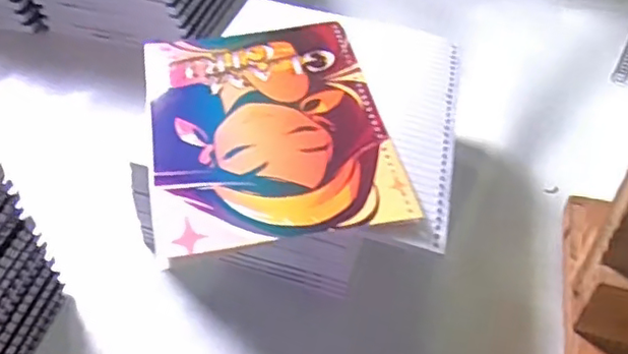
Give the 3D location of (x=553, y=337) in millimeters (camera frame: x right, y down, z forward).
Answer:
(149, 100, 396)

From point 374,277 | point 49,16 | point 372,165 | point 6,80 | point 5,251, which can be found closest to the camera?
point 5,251

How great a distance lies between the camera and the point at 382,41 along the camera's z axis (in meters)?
0.47

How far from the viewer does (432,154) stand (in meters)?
0.40

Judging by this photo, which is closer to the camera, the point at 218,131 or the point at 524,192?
the point at 218,131

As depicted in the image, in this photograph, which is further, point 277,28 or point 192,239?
point 277,28

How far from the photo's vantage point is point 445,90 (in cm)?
43.9

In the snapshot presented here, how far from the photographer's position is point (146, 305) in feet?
1.36

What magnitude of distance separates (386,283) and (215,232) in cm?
14.3

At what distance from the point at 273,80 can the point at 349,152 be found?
85mm

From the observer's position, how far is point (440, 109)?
42.6 cm

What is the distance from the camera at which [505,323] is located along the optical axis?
40.8 cm

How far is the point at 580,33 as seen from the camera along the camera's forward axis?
60.7cm

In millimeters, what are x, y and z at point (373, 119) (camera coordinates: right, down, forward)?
(38, -37, 407)

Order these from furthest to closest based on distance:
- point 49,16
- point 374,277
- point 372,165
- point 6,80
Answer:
point 49,16
point 6,80
point 374,277
point 372,165

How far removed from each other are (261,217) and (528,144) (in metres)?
0.26

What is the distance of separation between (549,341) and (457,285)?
0.221 ft

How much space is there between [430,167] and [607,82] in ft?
0.85

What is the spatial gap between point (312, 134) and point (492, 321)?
0.17 metres

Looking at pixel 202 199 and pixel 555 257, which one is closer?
pixel 202 199

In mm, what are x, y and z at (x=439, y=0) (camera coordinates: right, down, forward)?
(128, -179, 646)

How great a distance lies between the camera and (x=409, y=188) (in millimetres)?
368

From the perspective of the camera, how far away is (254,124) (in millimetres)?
405
